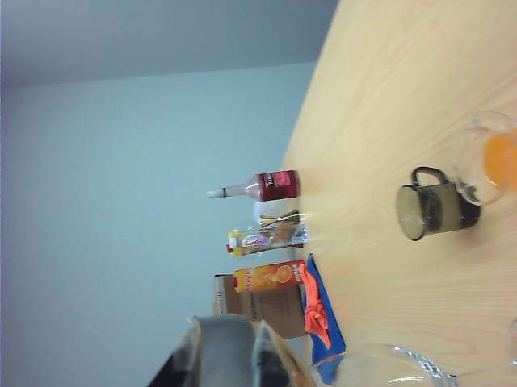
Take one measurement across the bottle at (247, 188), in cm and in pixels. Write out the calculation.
Real size ≈ 28.9 cm
Edges: (207, 194), (298, 182)
Size in the image = sqrt((298 - 207)^2 + (194 - 182)^2) = 92 px
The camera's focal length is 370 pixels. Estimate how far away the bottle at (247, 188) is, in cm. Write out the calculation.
Depth = focal length * real size / size in the image = 370 * 28.9 / 92 = 116.2 cm
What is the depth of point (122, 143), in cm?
248.8
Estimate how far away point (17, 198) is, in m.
2.323
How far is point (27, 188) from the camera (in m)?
2.347
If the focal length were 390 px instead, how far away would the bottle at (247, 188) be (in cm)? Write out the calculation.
Depth = focal length * real size / size in the image = 390 * 28.9 / 92 = 122.5 cm
